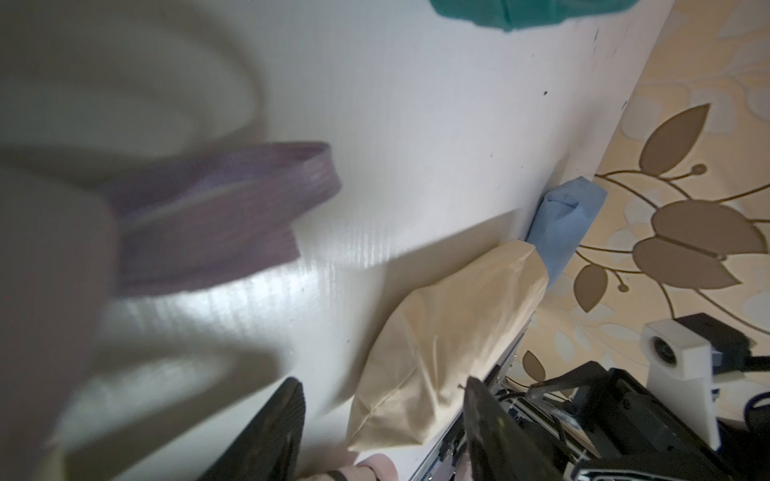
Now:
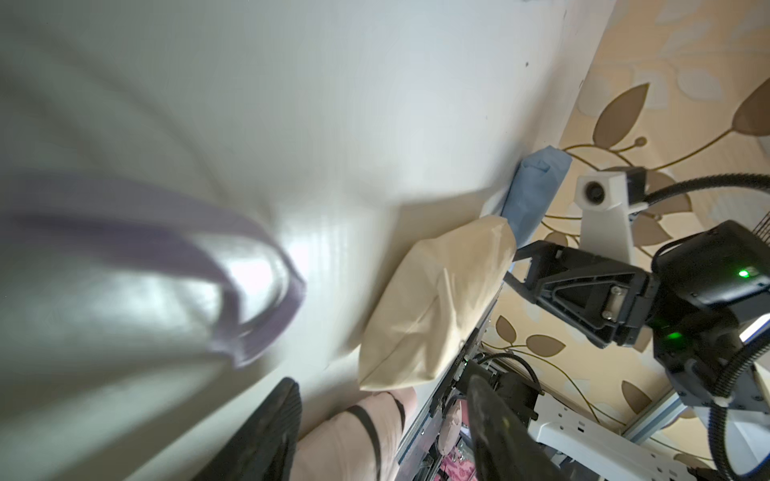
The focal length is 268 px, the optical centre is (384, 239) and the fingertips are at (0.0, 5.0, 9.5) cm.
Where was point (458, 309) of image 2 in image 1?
[441, 383]
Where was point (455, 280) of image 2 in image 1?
[439, 351]
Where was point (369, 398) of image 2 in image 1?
[351, 467]
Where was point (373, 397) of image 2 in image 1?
[355, 467]
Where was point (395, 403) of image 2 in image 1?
[371, 478]
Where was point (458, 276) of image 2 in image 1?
[447, 340]
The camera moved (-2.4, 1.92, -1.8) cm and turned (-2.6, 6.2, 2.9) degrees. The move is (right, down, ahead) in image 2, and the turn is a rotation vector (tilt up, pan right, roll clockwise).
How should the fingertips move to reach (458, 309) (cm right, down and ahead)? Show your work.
In image 1: (441, 383)
Lens distortion: small
Without the rotation = (441, 383) rotated by (2.6, -6.2, -2.9) degrees = (417, 363)
Shift in y = 363 − 309 = 54 px
Pixels from centre = 363 − 239 = 124 px
Depth = (focal length × move down − pixels from centre × move ahead) / shift = (268 × 1.92 − 124 × (-1.8)) / 54 = (514.56 − (-223.2)) / 54 = 737.76 / 54 = 13.7 cm
Right of the camera ≈ 3.8 cm
Down from the camera ≈ 3.3 cm
From the fingertips = (right, down, depth) − fingertips = (3.8, 3.3, 13.7) − (0.0, 5.0, 9.5) = (3.8, -1.7, 4.2) cm
Between the fingers? no
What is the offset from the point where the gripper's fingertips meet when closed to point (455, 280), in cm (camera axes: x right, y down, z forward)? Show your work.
In image 1: (439, 351)
Lens distortion: small
Without the rotation = (439, 351) rotated by (2.6, -6.2, -2.9) degrees = (414, 333)
Shift in y = 333 − 280 = 53 px
Pixels from centre = 333 − 239 = 94 px
Depth = (focal length × move down − pixels from centre × move ahead) / shift = (268 × 1.92 − 94 × (-1.8)) / 53 = (514.56 − (-169.2)) / 53 = 683.76 / 53 = 12.9 cm
Right of the camera ≈ 3.4 cm
Down from the camera ≈ 1.8 cm
From the fingertips = (right, down, depth) − fingertips = (3.4, 1.8, 12.9) − (0.0, 5.0, 9.5) = (3.4, -3.2, 3.4) cm
Between the fingers? no
